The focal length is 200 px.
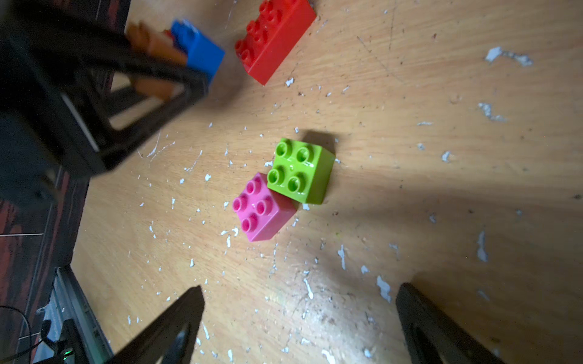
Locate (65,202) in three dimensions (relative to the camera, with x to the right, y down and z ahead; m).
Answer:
(-0.564, 0.050, 0.502)

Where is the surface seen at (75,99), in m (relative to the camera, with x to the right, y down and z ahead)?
(-0.102, -0.035, 0.095)

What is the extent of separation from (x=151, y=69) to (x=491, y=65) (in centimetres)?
17.0

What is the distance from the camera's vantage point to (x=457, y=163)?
93 millimetres

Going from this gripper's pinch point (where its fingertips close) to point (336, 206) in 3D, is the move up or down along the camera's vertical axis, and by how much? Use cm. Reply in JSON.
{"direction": "up", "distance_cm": 3.6}

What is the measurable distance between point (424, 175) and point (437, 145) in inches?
0.58

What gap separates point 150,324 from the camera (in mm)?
71

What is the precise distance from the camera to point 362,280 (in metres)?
0.108

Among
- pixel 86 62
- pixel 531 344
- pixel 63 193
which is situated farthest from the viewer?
pixel 63 193

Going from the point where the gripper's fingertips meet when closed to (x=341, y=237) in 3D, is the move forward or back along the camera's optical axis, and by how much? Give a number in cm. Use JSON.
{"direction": "forward", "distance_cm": 2.3}

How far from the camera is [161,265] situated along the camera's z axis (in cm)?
22.7

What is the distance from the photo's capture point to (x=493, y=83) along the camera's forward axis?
0.090 m

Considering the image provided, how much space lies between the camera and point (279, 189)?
123 mm

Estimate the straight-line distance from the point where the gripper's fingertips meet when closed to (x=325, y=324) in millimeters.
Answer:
37

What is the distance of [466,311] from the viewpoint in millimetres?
84

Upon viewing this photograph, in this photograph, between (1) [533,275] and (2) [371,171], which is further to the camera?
(2) [371,171]

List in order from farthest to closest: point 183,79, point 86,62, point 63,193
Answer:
point 63,193 → point 183,79 → point 86,62

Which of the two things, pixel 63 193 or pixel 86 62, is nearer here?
pixel 86 62

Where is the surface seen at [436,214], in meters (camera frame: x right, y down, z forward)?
(0.066, 0.015, 0.094)

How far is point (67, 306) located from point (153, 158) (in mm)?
378

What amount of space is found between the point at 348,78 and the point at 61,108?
0.484 ft

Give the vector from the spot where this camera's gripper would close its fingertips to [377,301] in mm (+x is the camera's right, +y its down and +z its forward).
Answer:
(41, 6, 7)

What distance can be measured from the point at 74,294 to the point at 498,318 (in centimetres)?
62.4

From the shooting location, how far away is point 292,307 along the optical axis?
129 mm

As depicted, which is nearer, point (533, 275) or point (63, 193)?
point (533, 275)

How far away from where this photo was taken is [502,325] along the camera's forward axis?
78 mm

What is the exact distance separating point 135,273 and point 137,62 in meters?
0.261
